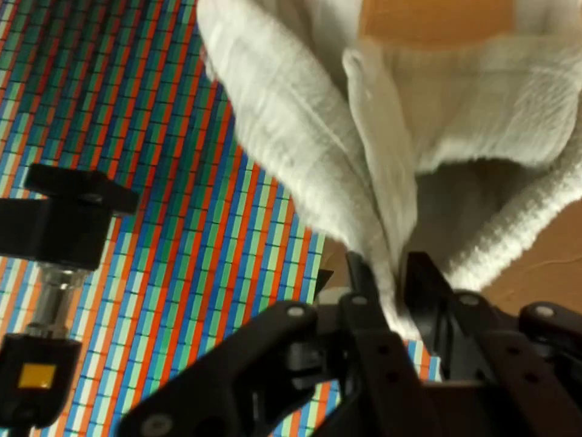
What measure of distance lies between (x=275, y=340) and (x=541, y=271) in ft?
0.867

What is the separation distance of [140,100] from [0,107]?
1.222 ft

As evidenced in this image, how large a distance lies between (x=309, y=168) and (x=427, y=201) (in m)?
0.058

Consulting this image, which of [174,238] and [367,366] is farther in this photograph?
[174,238]

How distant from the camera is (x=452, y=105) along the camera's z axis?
0.169 meters

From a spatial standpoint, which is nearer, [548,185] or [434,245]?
[548,185]

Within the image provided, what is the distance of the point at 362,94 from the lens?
15.8 centimetres

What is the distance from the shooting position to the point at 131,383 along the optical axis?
1084 mm

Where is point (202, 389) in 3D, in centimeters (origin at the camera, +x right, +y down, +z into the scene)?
(-1.8, 3.5, 9.2)

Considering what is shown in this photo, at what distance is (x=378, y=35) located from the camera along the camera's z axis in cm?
39.1

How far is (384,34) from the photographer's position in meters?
0.390

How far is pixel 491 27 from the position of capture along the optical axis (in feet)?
1.200

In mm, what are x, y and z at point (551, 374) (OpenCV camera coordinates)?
(53, 32, 88)

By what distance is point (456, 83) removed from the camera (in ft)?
0.553

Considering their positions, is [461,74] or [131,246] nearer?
[461,74]

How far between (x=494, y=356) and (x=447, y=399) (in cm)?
1.4

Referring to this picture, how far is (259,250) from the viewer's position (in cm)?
110.4
